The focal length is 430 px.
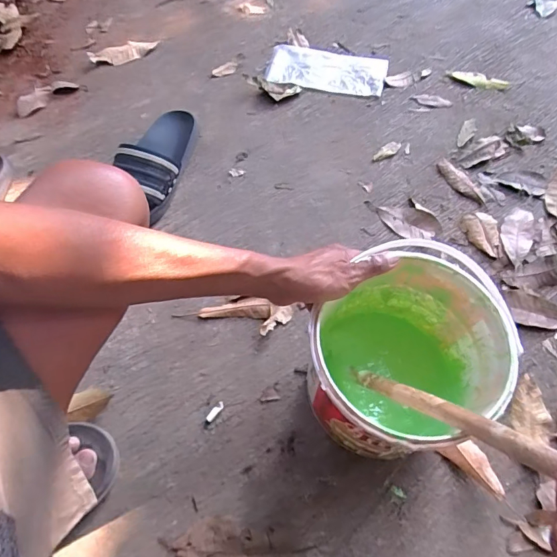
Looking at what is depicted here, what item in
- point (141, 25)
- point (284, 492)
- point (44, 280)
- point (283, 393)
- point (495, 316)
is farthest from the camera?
point (141, 25)

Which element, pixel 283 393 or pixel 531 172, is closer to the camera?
pixel 283 393

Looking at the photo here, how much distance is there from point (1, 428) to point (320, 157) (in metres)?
0.61

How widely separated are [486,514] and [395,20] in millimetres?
987

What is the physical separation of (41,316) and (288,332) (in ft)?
1.14

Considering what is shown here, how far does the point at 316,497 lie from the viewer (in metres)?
0.50

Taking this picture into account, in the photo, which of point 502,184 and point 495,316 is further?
point 502,184

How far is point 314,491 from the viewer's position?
50.7 centimetres

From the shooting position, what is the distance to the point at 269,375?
0.57m

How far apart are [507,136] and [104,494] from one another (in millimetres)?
849

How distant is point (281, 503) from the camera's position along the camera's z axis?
49.9cm

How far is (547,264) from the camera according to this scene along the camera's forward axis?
2.071 feet

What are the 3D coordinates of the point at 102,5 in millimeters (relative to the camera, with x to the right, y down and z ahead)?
(-420, -654, 1009)

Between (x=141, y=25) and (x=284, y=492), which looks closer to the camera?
(x=284, y=492)

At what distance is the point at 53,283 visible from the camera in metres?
0.28

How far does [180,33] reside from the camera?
0.94 m

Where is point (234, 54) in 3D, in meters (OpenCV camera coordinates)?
(-0.093, -0.475, 0.893)

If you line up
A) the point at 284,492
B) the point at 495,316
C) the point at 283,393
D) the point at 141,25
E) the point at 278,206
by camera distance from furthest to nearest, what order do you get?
the point at 141,25 > the point at 278,206 > the point at 283,393 > the point at 284,492 > the point at 495,316

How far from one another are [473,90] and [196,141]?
0.56m

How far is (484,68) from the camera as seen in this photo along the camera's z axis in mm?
884

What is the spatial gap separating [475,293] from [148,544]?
0.44 metres

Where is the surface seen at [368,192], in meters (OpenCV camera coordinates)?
(0.153, -0.147, 0.718)

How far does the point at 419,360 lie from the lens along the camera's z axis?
580mm
